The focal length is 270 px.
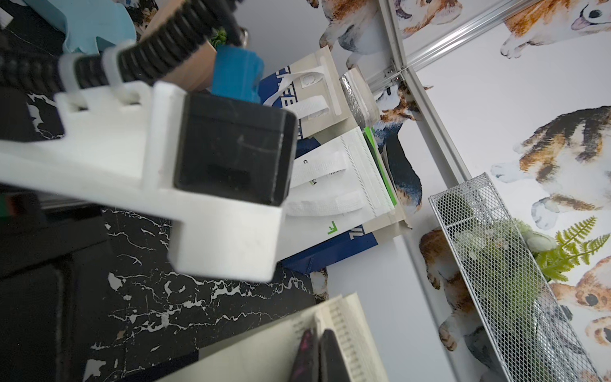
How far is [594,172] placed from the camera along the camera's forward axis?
493 mm

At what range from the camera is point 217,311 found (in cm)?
38.9

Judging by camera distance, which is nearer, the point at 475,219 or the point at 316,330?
the point at 316,330

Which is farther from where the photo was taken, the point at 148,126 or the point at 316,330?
the point at 316,330

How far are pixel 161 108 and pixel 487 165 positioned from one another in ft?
2.24

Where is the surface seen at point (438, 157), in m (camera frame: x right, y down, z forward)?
(0.329, -0.077, 0.645)

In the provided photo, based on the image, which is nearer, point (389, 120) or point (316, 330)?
point (316, 330)

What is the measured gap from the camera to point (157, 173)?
0.07 meters

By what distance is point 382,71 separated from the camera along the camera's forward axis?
747 millimetres

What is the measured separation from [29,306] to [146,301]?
262mm

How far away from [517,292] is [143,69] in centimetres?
52.4

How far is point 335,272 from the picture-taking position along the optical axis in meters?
0.68

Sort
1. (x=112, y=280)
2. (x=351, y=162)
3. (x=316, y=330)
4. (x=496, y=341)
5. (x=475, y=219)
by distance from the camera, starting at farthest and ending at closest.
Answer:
1. (x=475, y=219)
2. (x=496, y=341)
3. (x=351, y=162)
4. (x=112, y=280)
5. (x=316, y=330)

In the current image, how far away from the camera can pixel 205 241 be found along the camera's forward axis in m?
0.07

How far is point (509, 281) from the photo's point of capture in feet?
1.34

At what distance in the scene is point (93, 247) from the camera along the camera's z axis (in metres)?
0.11

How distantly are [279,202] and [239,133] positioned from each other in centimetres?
1.9

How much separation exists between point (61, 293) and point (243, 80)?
87 millimetres

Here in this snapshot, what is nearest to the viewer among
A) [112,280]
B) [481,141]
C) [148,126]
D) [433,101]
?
[148,126]

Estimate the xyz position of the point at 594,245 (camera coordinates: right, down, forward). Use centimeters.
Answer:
(44.0, 7.6, 38.6)

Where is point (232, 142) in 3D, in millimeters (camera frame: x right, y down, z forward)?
(-18, -12, 70)

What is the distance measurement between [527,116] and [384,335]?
0.55 m

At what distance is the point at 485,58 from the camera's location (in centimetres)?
65.5
